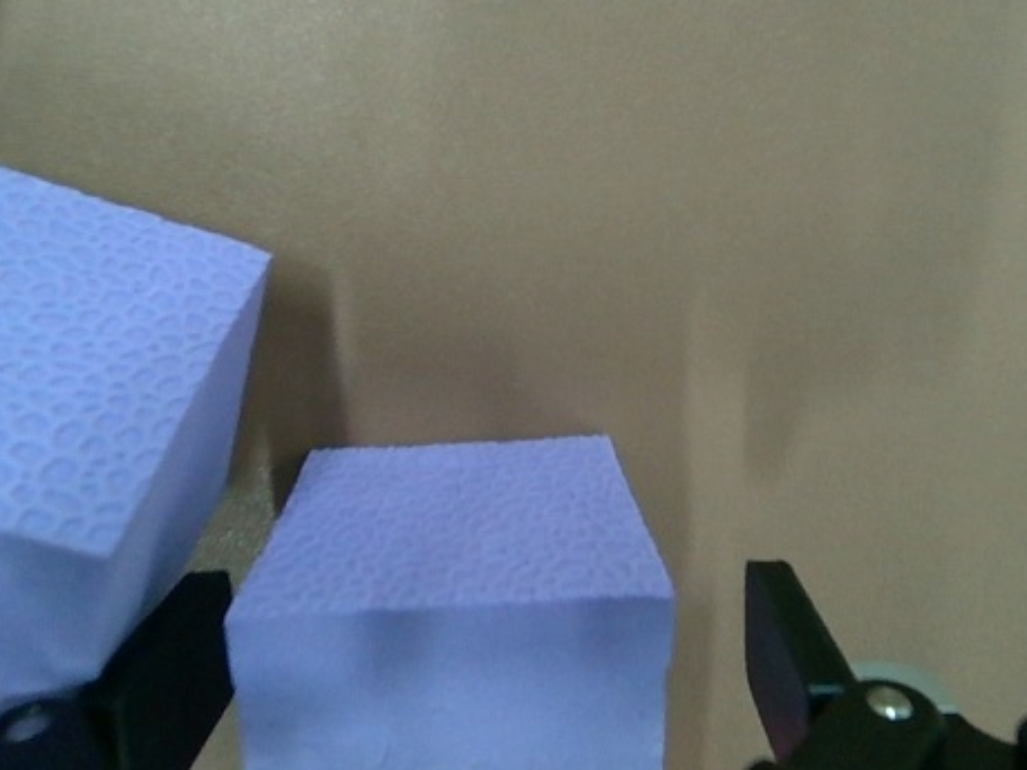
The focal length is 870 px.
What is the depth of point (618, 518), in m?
0.136
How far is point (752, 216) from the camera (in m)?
0.172
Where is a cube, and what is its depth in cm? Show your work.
Pixel: (450, 618)
Edge pixels: (229, 616), (672, 616)
Span in pixels = 672 - 229 = 443 px
Actual span ≈ 5.8 cm
Depth = focal length × actual span / span in pixels = 870 × 5.8 / 443 = 11.4 cm
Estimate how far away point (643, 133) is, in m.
0.167
